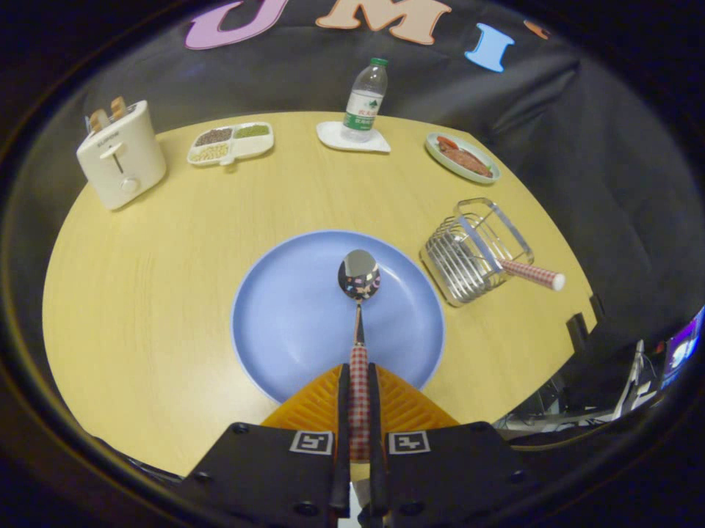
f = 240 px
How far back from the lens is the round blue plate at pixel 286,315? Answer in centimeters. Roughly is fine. It's about 23 centimeters away.
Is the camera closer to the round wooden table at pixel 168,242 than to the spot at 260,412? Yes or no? no
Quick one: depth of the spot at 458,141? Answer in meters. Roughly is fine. About 0.52 meters from the camera.
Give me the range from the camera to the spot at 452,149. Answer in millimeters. The spot at 452,149 sits about 468 millimeters away.
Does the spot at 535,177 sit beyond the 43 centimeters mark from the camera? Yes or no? yes
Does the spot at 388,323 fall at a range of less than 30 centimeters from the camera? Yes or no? yes
